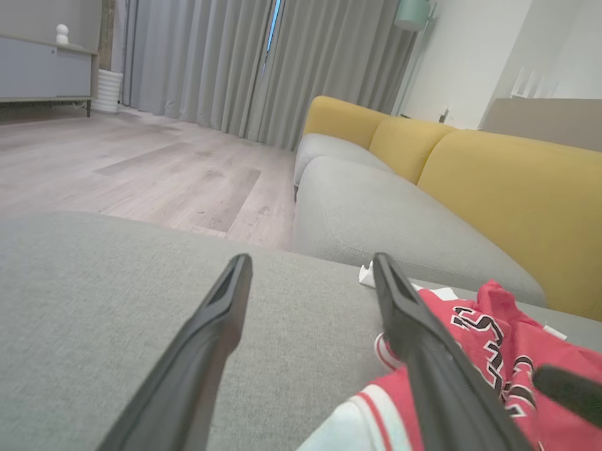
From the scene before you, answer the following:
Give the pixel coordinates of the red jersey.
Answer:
(527,339)

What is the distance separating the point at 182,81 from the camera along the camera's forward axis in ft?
11.033

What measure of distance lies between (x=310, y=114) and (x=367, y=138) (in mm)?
550

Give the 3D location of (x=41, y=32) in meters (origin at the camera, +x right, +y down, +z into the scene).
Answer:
(-1.851, -1.385, 2.192)

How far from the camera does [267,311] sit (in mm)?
285

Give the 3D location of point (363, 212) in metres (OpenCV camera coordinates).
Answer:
(0.156, -0.032, 0.763)

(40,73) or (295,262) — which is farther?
(40,73)

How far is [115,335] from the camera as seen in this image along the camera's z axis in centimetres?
22.3

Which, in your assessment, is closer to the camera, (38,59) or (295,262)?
(295,262)

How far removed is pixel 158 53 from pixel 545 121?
3.485 meters

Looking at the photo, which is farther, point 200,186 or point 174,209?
point 200,186

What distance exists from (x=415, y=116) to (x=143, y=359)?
9.685 ft

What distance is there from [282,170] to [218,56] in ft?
5.565

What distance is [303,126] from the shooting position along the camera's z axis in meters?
3.527

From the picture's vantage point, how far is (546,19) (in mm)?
1545

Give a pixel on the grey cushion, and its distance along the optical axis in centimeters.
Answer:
[33,313], 22.6 centimeters

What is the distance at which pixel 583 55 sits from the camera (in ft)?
4.761

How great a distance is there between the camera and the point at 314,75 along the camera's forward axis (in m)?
3.357

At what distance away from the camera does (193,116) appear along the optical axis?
348.8cm
